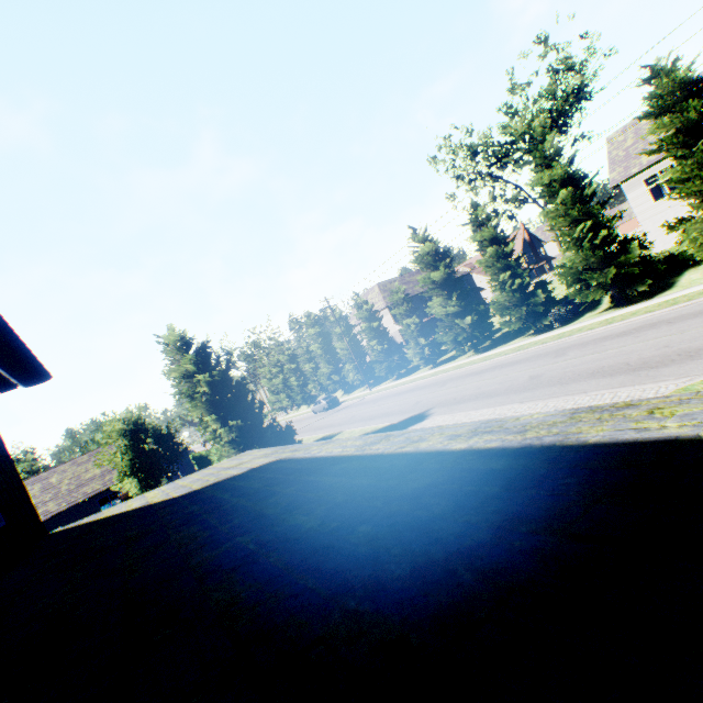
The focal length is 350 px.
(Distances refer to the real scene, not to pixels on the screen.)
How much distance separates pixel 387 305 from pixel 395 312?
11764 millimetres

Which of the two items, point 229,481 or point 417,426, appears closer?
point 229,481

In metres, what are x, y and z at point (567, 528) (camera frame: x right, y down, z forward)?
(0.87, 0.72, 1.42)

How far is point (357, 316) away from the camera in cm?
3906

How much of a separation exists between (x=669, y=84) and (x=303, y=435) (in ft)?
104

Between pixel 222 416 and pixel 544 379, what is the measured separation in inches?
609

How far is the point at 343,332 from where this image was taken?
4331cm

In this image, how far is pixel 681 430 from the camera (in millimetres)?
2119

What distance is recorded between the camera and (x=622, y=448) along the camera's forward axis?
83.0 inches

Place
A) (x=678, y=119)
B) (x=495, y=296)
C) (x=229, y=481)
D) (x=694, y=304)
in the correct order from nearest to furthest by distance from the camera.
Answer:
1. (x=229, y=481)
2. (x=694, y=304)
3. (x=678, y=119)
4. (x=495, y=296)

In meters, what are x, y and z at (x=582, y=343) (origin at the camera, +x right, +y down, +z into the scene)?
(11.61, -0.41, 17.66)

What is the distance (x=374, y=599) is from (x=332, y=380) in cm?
4753

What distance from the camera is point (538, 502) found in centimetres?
173

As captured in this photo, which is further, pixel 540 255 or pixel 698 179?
pixel 540 255

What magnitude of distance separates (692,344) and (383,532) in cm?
1433

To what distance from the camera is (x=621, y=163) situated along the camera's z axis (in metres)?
27.6

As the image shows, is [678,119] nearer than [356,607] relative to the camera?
No

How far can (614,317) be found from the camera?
1911 centimetres

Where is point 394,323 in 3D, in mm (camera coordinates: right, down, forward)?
(5709, -3686, 46250)

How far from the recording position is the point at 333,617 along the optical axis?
4.25 ft

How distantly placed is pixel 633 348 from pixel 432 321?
121 ft

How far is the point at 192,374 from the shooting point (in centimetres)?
1845

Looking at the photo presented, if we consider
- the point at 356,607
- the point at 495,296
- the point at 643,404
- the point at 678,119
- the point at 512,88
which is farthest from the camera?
the point at 512,88
